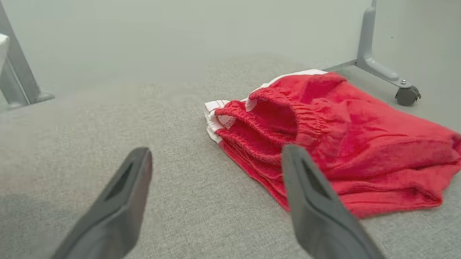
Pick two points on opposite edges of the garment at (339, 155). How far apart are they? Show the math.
Physical span ≈ 18.0 cm
Edges: (229, 101), (439, 204)
Span in the image = √((439 - 229)² + (204 - 101)²) = 234 px
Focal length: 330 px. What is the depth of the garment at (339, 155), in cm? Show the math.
Distance from the camera = focal length · physical span / span in the image = 330 · 18.0 / 234 = 25.4 cm
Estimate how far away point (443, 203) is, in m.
0.23
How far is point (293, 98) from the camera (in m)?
0.29
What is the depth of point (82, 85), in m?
0.72
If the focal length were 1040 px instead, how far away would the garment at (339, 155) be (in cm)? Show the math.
Distance from the camera = focal length · physical span / span in the image = 1040 · 18.0 / 234 = 80.0 cm
